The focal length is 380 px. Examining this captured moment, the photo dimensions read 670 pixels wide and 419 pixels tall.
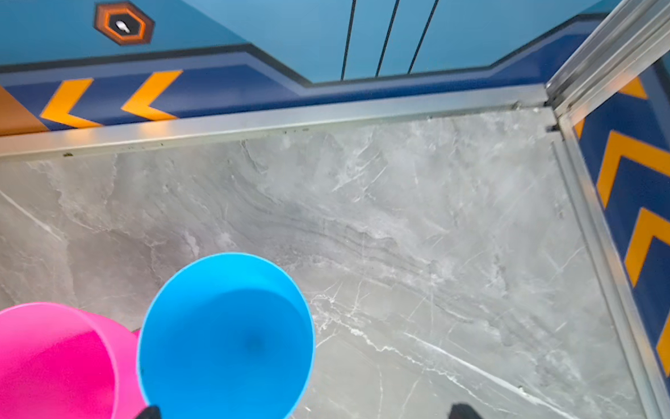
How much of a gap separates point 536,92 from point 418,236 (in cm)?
23.0

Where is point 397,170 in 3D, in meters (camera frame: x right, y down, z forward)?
(0.062, -0.038, 0.397)

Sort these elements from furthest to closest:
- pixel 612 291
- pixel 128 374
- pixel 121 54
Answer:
pixel 612 291, pixel 121 54, pixel 128 374

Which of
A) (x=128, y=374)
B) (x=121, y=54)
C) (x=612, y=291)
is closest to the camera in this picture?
(x=128, y=374)

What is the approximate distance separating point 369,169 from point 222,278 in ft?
0.705

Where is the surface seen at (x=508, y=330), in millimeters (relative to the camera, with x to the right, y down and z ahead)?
(155, 102, 360)

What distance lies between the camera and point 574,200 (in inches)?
16.02

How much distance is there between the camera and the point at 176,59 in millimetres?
339

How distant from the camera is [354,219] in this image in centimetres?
37.7

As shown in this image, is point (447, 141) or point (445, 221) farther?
point (447, 141)

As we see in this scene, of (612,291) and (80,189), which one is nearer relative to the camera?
(80,189)

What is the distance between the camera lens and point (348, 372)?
33.5cm

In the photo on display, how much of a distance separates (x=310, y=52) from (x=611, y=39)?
290 mm

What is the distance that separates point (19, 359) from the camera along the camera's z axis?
198 millimetres

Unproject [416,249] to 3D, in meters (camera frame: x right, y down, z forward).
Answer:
(0.076, 0.036, 0.373)

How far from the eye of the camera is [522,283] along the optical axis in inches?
14.72

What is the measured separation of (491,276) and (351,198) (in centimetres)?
14.8

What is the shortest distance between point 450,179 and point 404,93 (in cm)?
11.3

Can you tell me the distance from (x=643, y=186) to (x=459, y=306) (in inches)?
8.93

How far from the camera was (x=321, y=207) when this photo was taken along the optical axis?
0.378m

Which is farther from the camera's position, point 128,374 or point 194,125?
point 194,125

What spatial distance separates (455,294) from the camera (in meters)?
0.364

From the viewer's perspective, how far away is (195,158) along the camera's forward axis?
38.1 centimetres
